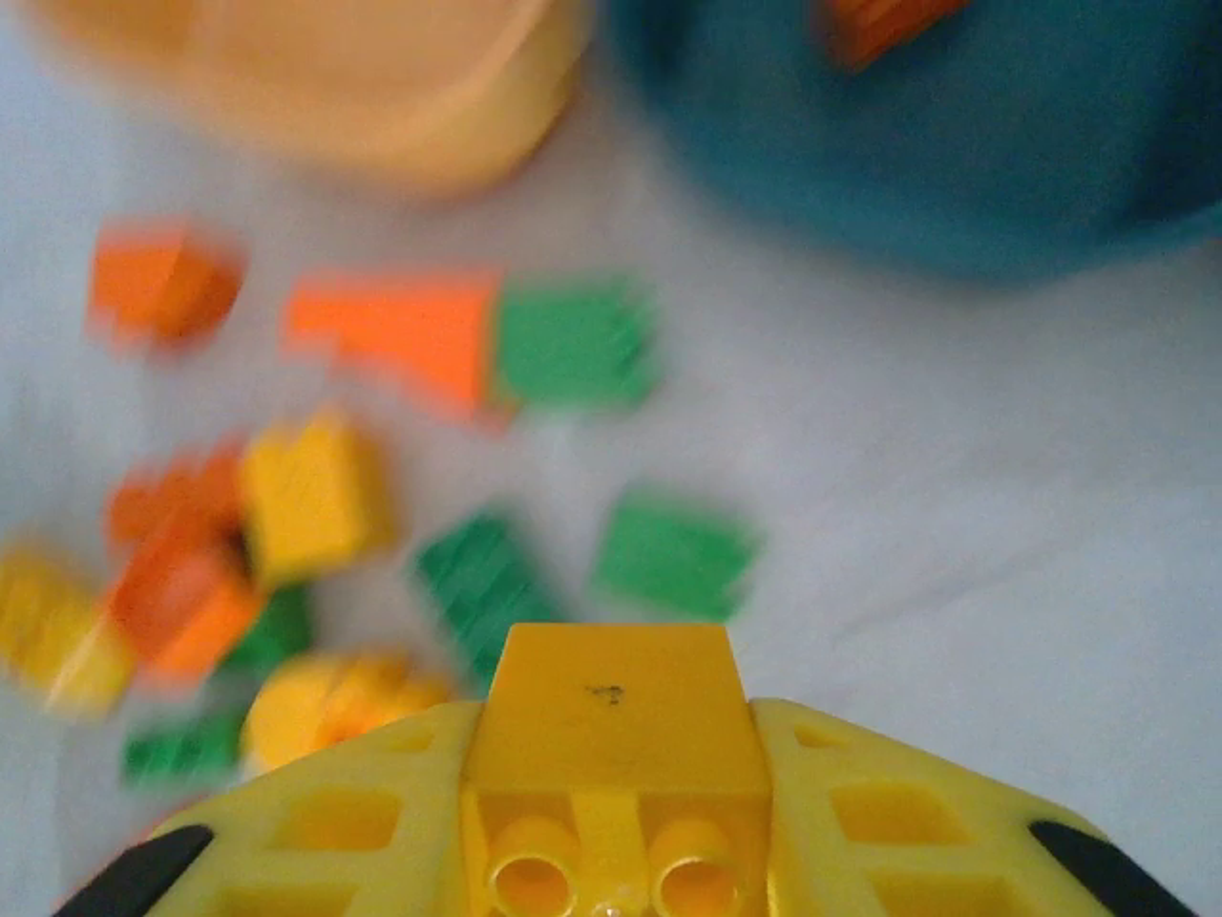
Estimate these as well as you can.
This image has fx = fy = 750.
grip width for the yellow studded block seen at (316, 488) = 39 millimeters.
point-to-point distance the yellow studded block seen at (316, 488)–the orange block seen at (167, 285) = 81 millimeters.
